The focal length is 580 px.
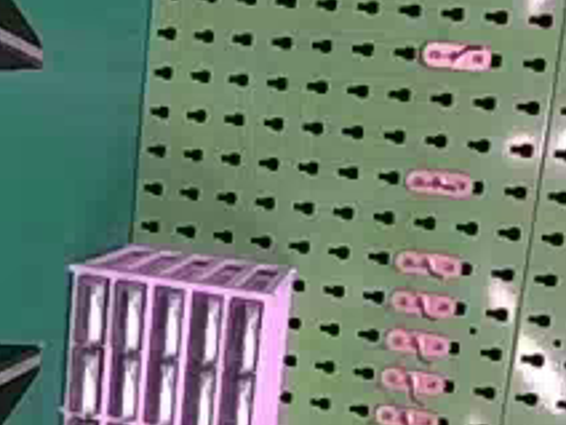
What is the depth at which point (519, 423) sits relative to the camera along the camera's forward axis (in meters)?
0.703

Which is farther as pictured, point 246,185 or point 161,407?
point 246,185

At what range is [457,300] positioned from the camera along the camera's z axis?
70.1 cm

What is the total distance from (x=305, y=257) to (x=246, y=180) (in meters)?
0.122

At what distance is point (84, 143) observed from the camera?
61.1 centimetres

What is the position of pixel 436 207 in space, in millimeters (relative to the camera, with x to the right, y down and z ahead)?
(185, -7, 693)

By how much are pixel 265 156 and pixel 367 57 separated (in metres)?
0.172

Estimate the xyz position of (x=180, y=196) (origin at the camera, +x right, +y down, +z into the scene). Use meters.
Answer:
(-0.132, -0.021, 0.743)

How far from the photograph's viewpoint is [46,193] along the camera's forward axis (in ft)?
1.814

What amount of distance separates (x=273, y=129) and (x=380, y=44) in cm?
16.5

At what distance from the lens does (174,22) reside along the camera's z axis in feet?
2.370

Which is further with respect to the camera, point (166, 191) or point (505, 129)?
point (166, 191)

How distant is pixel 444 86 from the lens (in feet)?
2.220

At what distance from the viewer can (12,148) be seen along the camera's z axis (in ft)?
1.615

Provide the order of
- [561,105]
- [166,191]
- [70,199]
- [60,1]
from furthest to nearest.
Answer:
1. [166,191]
2. [561,105]
3. [70,199]
4. [60,1]

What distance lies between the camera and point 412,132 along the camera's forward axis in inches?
27.10

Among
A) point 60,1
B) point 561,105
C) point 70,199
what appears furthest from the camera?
point 561,105

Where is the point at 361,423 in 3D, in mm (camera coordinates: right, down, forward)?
(100, 268, 736)

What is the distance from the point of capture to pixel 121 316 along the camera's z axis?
60.8 cm

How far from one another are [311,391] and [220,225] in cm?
24.2

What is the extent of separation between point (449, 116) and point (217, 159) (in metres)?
0.289

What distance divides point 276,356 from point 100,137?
1.051 ft

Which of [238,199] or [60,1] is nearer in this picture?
[60,1]
